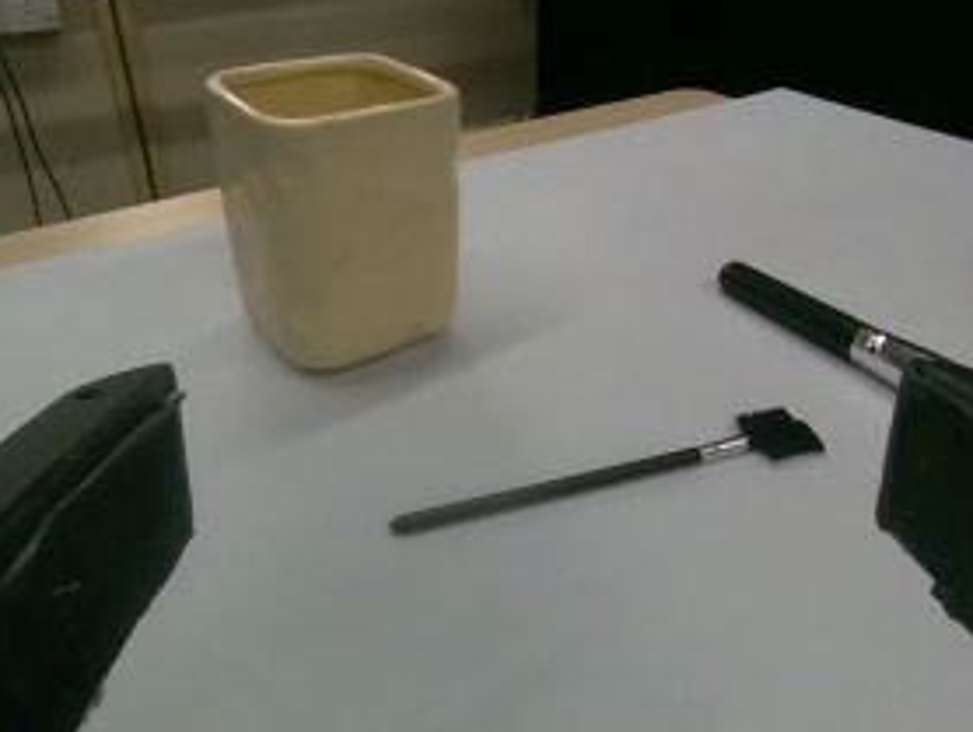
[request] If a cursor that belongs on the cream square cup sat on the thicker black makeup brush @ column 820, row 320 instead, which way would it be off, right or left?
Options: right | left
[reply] right
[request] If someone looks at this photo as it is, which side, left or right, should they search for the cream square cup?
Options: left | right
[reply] left
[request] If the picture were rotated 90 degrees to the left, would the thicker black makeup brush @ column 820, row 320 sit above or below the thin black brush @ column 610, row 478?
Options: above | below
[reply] above
